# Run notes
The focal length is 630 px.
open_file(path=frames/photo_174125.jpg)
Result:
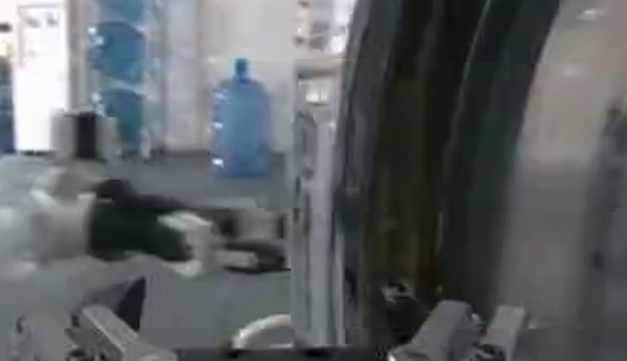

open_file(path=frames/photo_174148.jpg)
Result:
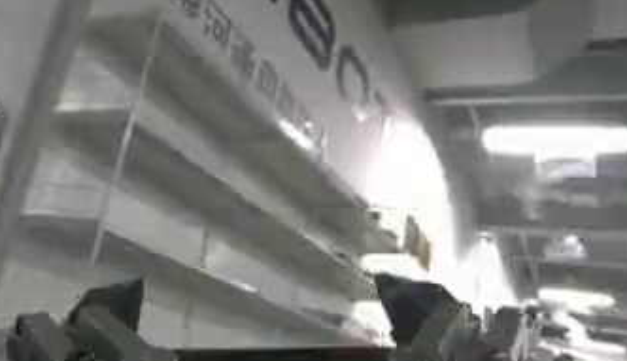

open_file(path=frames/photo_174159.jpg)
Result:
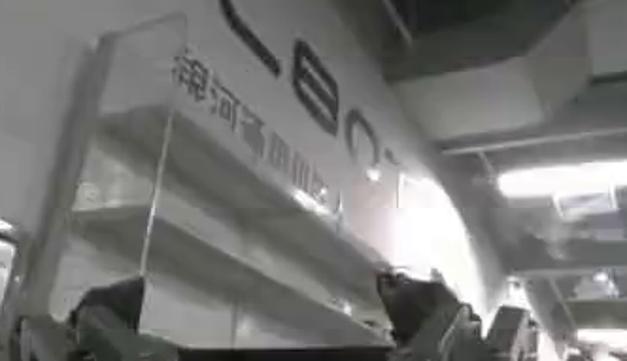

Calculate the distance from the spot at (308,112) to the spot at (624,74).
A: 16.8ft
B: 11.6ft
B
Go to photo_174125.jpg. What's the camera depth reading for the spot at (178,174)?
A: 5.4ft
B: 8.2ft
B
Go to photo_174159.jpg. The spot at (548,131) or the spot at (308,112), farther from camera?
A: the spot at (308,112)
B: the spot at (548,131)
B
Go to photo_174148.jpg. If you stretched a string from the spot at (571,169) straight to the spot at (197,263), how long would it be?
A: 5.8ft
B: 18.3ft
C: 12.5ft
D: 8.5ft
B
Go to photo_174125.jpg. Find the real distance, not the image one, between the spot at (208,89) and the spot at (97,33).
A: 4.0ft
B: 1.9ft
B
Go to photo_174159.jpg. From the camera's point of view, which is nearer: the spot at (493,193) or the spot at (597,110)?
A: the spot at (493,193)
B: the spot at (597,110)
B
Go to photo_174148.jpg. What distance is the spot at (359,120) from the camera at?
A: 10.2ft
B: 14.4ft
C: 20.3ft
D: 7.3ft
B
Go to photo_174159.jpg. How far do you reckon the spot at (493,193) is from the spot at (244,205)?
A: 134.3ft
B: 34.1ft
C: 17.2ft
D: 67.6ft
C
